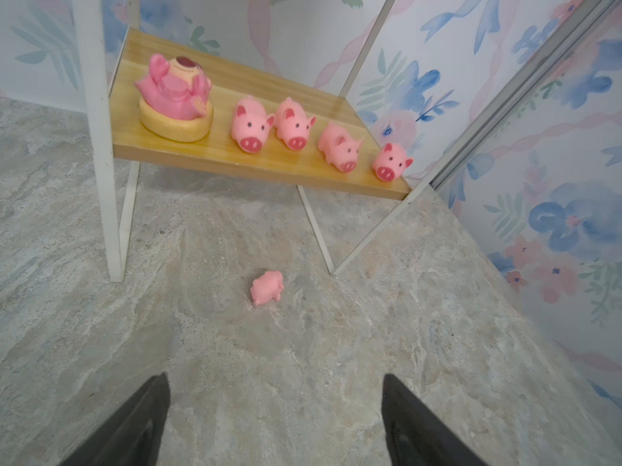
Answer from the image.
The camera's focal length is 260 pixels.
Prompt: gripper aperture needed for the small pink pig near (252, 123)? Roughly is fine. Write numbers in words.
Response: Three centimetres.

